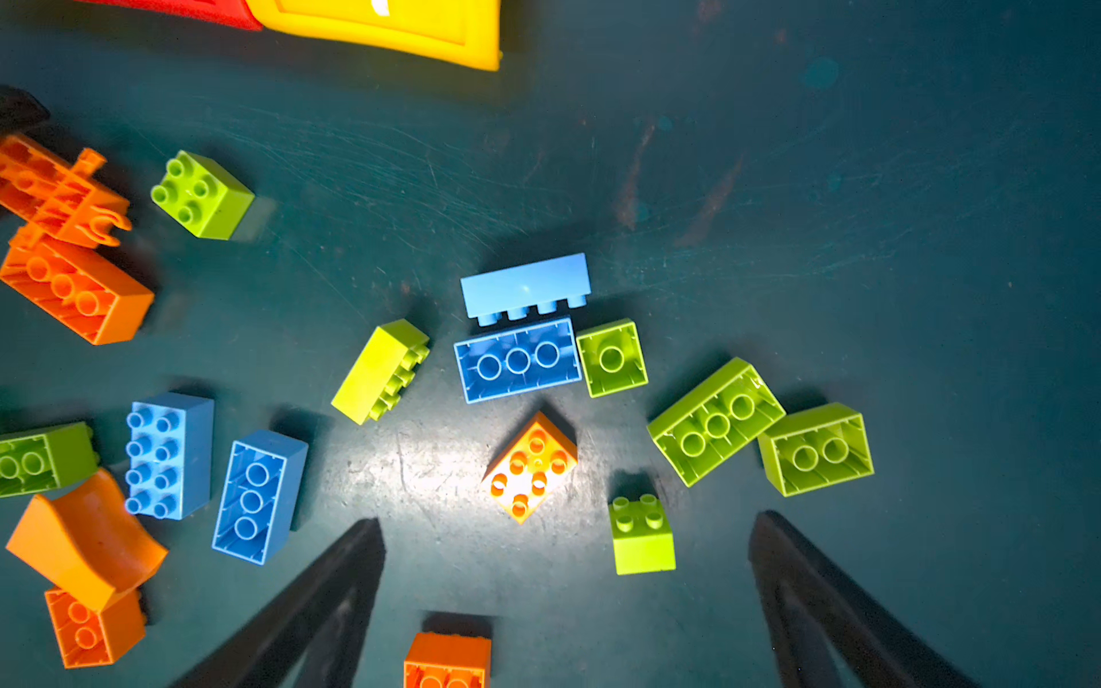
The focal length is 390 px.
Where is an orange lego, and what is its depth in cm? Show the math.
Pixel: (525, 474)
Opposite edges: (498, 501), (563, 434)
Size in the image = sqrt((563 - 498)^2 + (501 - 434)^2) = 93 px
Actual size: about 5.1 cm
Depth = focal length * actual size / size in the image = 390 * 5.1 / 93 = 21.4 cm
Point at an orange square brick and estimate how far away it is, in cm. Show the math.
Pixel: (445, 660)
Opposite edges: (405, 660), (490, 660)
Size in the image = 490 - 405 = 85 px
Actual size: about 4.9 cm
Depth = focal length * actual size / size in the image = 390 * 4.9 / 85 = 22.5 cm
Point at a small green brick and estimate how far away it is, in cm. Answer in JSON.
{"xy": [200, 194], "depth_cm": 20.6}
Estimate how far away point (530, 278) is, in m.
0.195
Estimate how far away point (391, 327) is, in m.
0.208
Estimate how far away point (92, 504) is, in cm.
23.5
